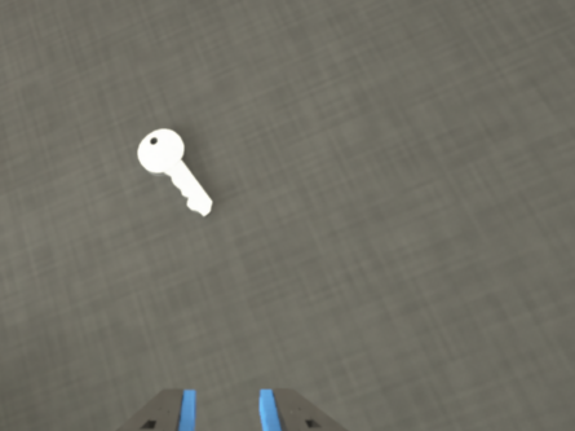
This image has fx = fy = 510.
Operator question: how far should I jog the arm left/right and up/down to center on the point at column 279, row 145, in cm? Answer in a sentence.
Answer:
Before approaching the point at column 279, row 145, the arm must first move 2.4 cm to the right and 5.0 cm up.
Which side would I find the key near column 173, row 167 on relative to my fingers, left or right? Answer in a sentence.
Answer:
With respect to the fingers, the key near column 173, row 167 is located on the left.
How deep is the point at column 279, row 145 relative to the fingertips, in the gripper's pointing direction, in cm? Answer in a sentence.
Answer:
Measured along the approach axis, the fingertips are short of the point at column 279, row 145 by 11.8 cm.
